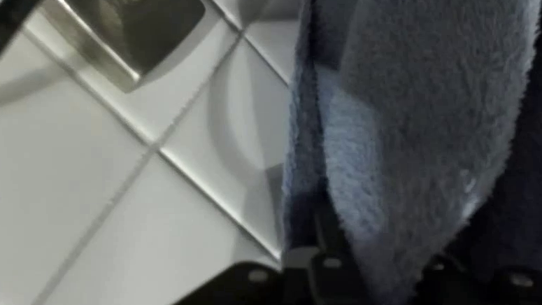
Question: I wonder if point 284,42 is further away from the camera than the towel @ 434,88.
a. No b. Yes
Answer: b

